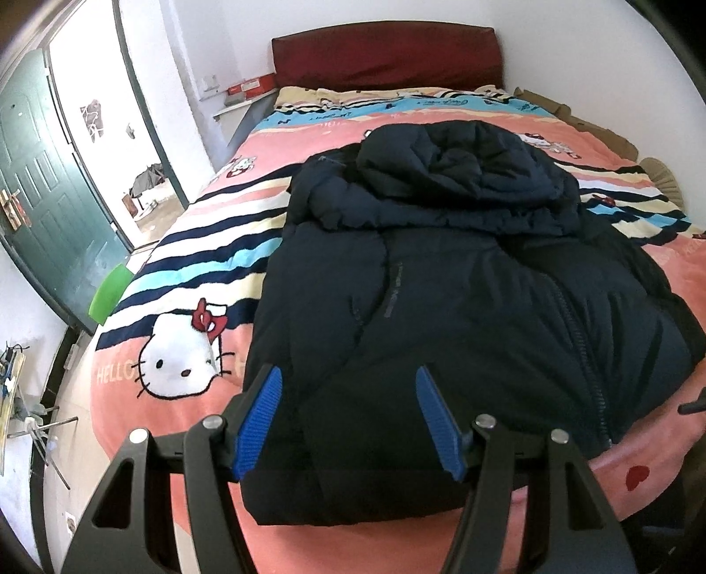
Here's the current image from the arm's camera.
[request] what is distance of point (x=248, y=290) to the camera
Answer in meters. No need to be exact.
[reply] Depth: 0.31 m.
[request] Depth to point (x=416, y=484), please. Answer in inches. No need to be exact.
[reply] It's about 5 in away.
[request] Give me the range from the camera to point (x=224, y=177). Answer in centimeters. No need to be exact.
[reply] Estimated at 66 cm.
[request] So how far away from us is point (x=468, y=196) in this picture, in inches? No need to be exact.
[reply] Roughly 10 in from the viewpoint.
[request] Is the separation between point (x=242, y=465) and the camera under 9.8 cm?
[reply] yes
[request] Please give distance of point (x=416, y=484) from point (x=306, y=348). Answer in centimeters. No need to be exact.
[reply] It comes to 13 cm.
